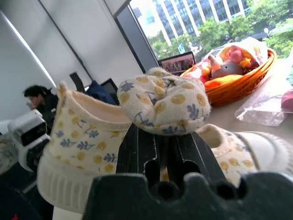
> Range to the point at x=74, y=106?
About 5.2 in.
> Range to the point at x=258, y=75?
About 16.5 in.
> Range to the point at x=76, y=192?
About 4.8 in.
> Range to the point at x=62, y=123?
About 5.1 in.
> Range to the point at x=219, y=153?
About 5.9 in.
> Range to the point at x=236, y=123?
About 15.2 in.
